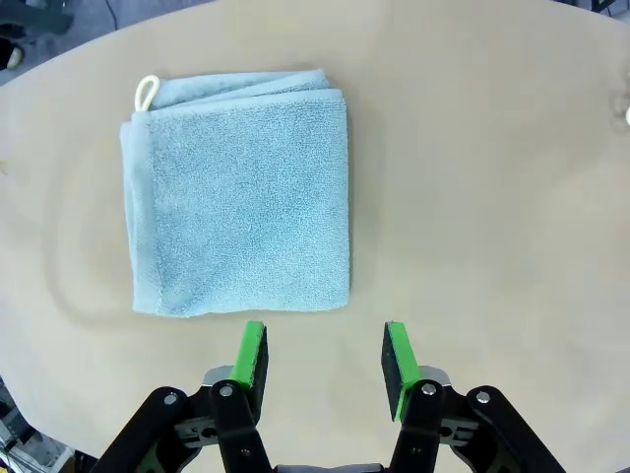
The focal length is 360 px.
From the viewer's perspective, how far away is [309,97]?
0.788 ft

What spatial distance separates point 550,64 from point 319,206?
0.718 ft

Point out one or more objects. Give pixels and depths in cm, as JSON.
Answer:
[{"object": "towel", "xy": [238, 192], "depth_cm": 27.6}]

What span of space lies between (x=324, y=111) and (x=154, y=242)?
17.5 centimetres

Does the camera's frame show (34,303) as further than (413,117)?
Yes

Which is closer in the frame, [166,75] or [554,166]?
[554,166]

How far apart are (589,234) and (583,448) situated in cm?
32.0

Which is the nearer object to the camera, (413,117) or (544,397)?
(413,117)

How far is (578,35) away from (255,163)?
0.943 ft

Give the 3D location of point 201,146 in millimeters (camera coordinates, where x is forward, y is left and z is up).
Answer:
(267, 92, 78)

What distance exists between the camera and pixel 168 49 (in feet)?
0.81

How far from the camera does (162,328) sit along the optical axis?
13.25 inches

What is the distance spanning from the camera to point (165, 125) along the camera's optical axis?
263 millimetres

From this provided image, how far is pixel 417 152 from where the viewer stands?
248mm

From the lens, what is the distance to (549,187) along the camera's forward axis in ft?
0.78

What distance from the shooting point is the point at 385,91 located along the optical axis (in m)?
0.24

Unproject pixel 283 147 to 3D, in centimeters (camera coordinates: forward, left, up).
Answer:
(25.8, 2.5, 7.2)

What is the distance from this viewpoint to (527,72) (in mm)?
214
